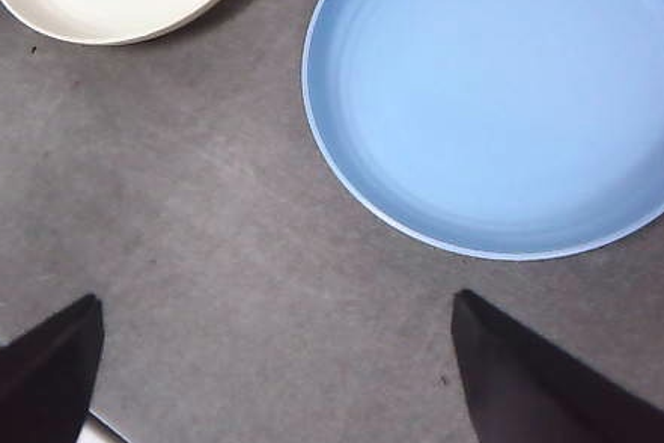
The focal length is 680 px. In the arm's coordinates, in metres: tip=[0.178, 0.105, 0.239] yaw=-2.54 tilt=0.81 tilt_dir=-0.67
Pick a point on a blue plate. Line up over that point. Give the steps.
Blue plate: pixel (521, 59)
Going straight down, the gripper lands at: (413, 390)
Offset right in the image ≈ 0.067 m
Offset up in the image ≈ 0.159 m
Image right, in the arm's axes = (cos(yaw), sin(yaw)) = (cos(-2.54), sin(-2.54)) = (-0.824, -0.566)
Image up, in the arm's axes = (-sin(yaw), cos(yaw)) = (0.566, -0.824)
Move = offset right * image right + offset up * image up = 0.067 * (-0.824, -0.566) + 0.159 * (0.566, -0.824) = (0.035, -0.169) m
Target = tip + move = (0.178, 0.105) + (0.035, -0.169) = (0.213, -0.064) m
Distance to move = sqrt(0.035^2 + (-0.169)^2) = 0.173 m
Lined up before moving (within 0.02 m)? 0.173 >= 0.02, so no
